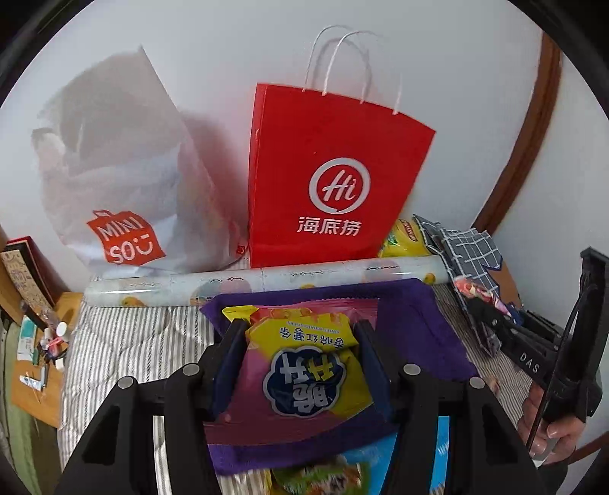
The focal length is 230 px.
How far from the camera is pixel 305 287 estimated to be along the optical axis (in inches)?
12.45

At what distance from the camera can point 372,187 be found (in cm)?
29.9

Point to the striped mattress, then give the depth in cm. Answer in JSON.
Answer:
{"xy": [114, 350], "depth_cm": 22.0}

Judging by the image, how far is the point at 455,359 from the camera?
26.8 cm

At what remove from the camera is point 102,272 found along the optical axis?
0.242 metres

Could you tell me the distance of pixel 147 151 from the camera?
0.556 ft

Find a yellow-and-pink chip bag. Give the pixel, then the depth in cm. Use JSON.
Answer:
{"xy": [305, 366], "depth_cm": 8.8}

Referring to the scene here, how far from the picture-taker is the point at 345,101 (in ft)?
0.687

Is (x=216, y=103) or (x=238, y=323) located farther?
(x=216, y=103)

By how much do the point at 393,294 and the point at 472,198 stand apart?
1.429 ft

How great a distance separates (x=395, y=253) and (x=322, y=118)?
28.4cm

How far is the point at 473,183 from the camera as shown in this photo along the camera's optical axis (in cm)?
46.9

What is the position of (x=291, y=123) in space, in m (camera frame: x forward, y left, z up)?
(0.221, 0.010, 0.153)

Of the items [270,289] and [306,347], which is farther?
[270,289]

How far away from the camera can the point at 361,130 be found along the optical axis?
0.780 ft

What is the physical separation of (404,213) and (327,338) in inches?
19.19

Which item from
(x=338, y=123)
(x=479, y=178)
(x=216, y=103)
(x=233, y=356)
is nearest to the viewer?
(x=233, y=356)

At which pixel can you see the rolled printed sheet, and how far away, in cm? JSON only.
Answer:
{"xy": [267, 284], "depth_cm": 30.2}

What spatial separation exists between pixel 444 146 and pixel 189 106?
47.9 centimetres

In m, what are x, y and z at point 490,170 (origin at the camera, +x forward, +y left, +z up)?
(0.442, -0.518, 0.256)
